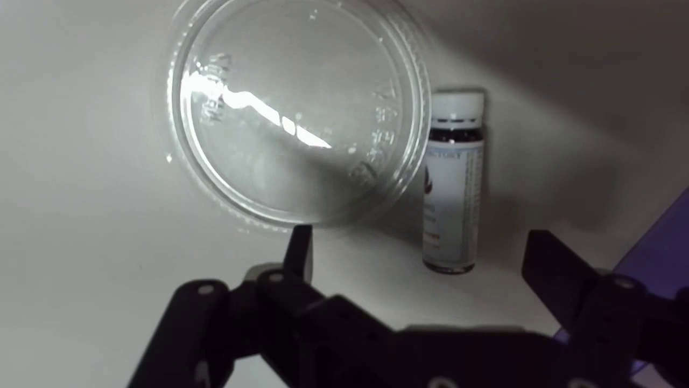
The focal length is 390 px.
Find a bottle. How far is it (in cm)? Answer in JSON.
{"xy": [455, 140], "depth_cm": 16.7}
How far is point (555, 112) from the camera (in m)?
0.17
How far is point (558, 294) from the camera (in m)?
0.14
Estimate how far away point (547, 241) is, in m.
0.14
